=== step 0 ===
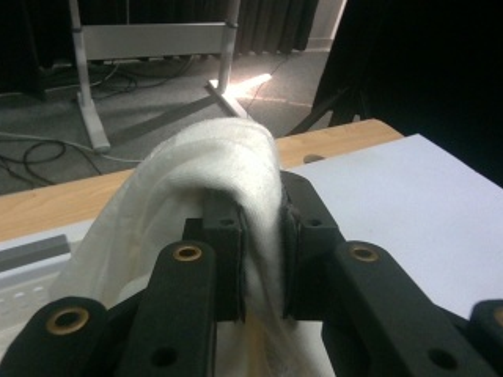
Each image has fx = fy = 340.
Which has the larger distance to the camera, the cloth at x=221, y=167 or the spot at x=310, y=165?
The spot at x=310, y=165
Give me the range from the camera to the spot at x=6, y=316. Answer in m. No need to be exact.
0.27 m
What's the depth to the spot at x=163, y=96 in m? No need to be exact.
1.83 m
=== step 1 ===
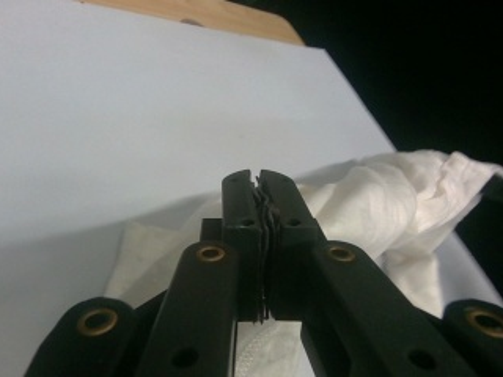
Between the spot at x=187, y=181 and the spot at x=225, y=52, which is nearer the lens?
The spot at x=187, y=181
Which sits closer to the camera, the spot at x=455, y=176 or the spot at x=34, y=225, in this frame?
The spot at x=34, y=225
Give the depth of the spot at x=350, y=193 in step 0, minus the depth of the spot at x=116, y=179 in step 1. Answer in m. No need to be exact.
0.31 m
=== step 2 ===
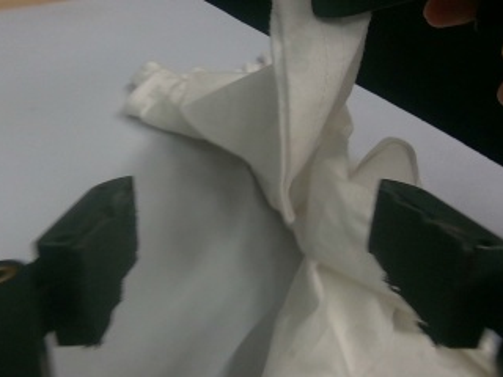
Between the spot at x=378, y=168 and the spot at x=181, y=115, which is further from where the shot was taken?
The spot at x=181, y=115
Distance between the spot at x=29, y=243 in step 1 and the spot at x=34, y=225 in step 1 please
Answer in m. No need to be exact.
0.01 m
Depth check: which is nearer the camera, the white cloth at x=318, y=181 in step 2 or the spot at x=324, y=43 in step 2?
The spot at x=324, y=43 in step 2
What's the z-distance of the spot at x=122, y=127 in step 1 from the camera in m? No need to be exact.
0.24 m
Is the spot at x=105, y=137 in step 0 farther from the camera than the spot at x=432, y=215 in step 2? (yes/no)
Yes
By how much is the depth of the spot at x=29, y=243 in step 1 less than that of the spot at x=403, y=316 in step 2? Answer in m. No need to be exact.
0.03 m
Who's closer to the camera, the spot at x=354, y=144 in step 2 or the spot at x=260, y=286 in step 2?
The spot at x=260, y=286 in step 2
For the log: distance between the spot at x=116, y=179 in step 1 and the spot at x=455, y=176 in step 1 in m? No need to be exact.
0.31 m
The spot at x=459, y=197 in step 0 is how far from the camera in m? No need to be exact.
0.57 m
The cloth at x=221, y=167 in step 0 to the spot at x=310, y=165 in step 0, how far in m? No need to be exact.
0.47 m
